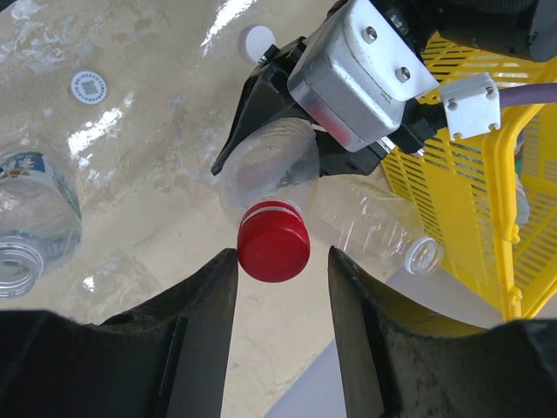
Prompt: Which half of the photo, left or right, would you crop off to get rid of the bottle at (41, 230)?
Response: left

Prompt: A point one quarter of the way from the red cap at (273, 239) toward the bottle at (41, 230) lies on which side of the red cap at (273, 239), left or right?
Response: left

